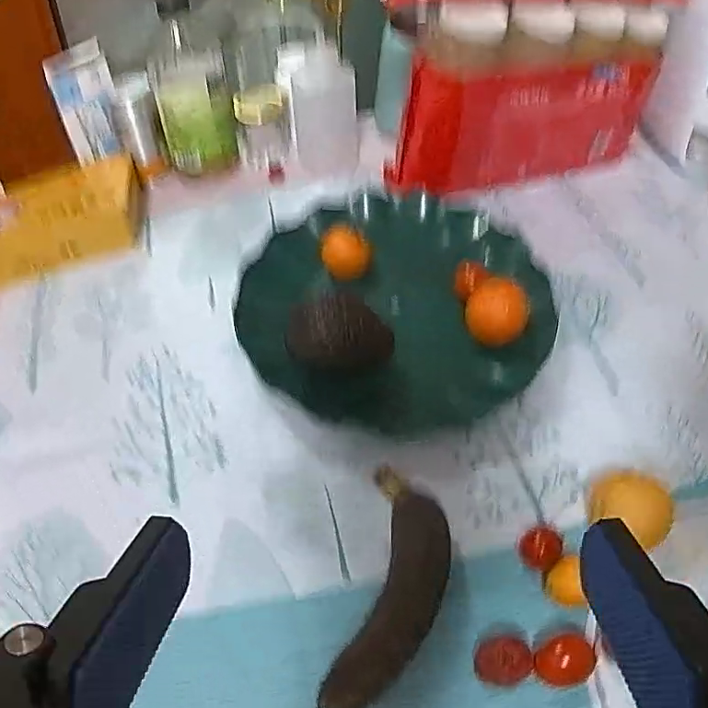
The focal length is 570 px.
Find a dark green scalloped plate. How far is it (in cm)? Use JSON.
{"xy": [410, 397], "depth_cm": 38.1}
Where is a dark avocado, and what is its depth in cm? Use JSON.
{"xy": [338, 330], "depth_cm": 35.5}
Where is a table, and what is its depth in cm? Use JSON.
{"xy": [124, 388], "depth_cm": 39.0}
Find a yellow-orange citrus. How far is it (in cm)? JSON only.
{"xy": [631, 504], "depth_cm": 29.4}
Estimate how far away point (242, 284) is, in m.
0.415
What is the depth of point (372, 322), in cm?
36.7
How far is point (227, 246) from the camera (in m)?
0.477
